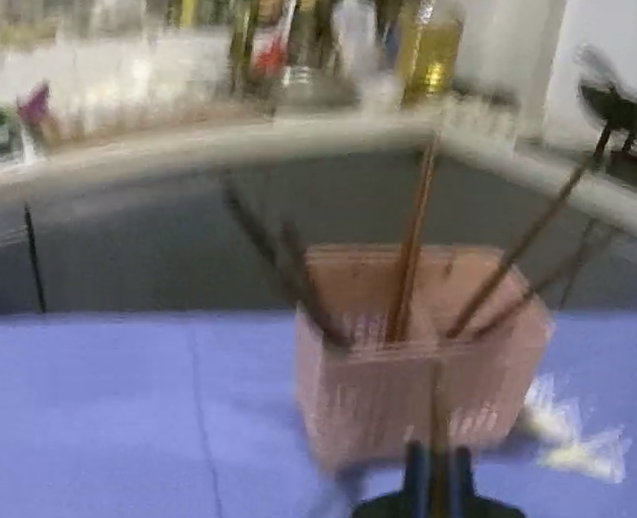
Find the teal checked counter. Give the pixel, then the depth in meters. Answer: No teal checked counter in view, so I can't say.
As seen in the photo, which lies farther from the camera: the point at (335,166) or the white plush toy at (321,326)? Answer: There isn't a white plush toy in this view.
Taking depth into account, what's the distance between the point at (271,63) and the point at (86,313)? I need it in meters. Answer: about 0.751 m
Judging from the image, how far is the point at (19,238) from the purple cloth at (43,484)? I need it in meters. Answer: about 0.418 m
